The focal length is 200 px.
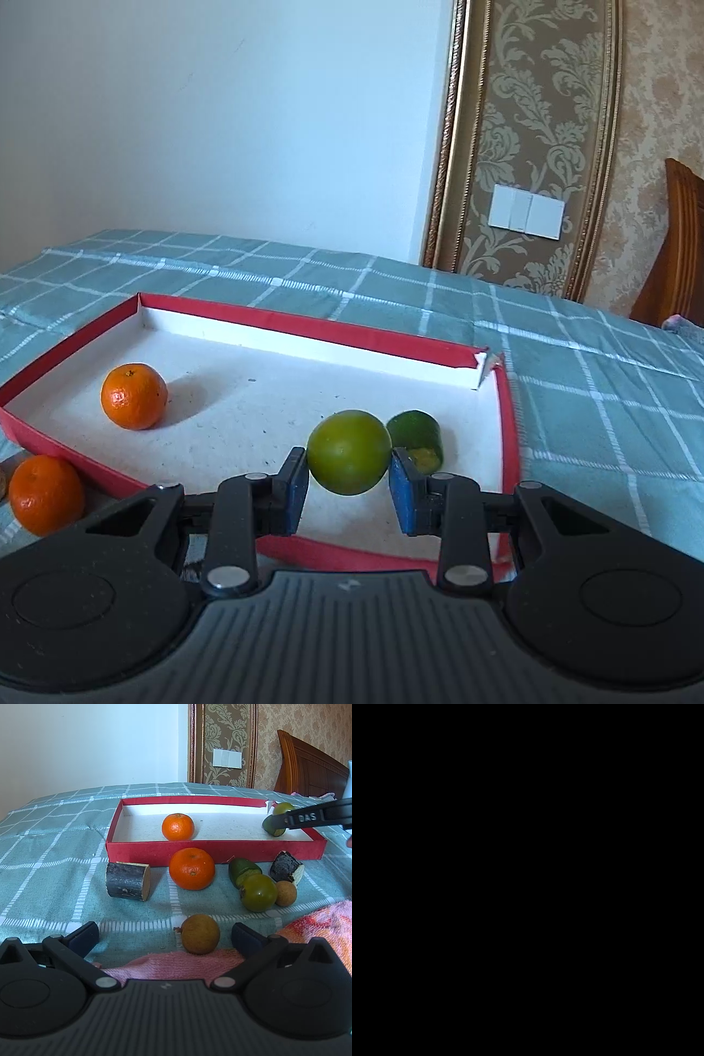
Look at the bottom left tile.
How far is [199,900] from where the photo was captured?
186mm

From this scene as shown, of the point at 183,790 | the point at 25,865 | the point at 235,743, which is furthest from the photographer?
the point at 235,743

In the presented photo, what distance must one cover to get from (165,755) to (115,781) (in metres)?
0.26

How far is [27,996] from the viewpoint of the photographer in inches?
1.67

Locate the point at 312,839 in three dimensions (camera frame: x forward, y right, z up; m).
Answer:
(0.275, 0.227, 0.065)

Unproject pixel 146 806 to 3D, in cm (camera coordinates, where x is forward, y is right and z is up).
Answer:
(35.1, -5.4, 13.5)

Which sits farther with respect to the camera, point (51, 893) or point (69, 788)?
point (69, 788)

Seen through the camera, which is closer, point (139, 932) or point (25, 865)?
point (139, 932)

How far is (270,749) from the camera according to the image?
91.8 cm

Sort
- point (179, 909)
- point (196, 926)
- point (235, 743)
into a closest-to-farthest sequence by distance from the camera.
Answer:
1. point (196, 926)
2. point (179, 909)
3. point (235, 743)

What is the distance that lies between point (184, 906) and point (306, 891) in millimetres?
146

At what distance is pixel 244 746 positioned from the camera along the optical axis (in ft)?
2.67

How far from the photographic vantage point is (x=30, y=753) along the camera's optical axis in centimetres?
54.6

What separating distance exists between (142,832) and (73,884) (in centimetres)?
14.0

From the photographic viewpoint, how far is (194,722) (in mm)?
657

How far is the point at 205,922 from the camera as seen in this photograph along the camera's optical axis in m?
0.13

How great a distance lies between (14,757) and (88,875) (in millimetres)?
823

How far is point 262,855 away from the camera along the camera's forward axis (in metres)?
0.23

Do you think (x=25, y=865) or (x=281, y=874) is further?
(x=25, y=865)

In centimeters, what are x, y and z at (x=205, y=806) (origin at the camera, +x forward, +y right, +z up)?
(36.7, 5.9, 14.2)

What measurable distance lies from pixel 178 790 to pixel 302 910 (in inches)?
18.69

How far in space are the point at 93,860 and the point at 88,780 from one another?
0.69 metres

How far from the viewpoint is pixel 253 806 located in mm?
381
